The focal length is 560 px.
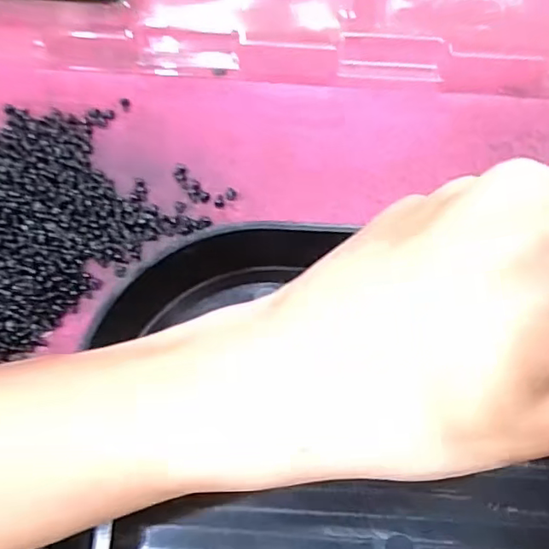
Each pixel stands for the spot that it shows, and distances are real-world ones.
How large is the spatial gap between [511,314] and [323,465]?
0.056 m

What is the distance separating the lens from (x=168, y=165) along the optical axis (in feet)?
0.917

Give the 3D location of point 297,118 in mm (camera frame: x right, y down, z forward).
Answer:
(11, -77, 285)

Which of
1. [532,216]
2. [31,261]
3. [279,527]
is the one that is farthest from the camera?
[31,261]

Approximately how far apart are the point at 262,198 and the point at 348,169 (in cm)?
4.4

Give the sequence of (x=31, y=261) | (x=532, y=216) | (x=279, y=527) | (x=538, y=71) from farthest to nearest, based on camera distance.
1. (x=538, y=71)
2. (x=31, y=261)
3. (x=279, y=527)
4. (x=532, y=216)

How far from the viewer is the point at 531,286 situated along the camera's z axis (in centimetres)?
11.9

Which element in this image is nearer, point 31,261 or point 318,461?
point 318,461

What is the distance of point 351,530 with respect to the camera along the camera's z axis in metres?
0.215

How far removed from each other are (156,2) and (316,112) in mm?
105

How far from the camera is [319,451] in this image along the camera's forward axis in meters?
0.134

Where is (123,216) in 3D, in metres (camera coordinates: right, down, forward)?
(-0.070, -0.027, 0.266)

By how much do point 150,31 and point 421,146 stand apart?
0.151 m

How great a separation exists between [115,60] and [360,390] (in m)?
0.238

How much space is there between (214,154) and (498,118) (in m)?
0.139

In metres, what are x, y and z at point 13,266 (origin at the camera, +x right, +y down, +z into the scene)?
(-0.116, -0.003, 0.255)

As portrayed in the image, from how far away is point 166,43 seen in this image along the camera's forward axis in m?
0.300

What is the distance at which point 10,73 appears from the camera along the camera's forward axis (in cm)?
30.1

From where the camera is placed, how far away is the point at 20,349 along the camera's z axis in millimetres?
249

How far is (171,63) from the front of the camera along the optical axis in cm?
29.9

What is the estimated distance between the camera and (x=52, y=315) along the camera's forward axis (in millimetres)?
253

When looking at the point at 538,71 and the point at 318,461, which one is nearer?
the point at 318,461

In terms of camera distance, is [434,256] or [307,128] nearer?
[434,256]
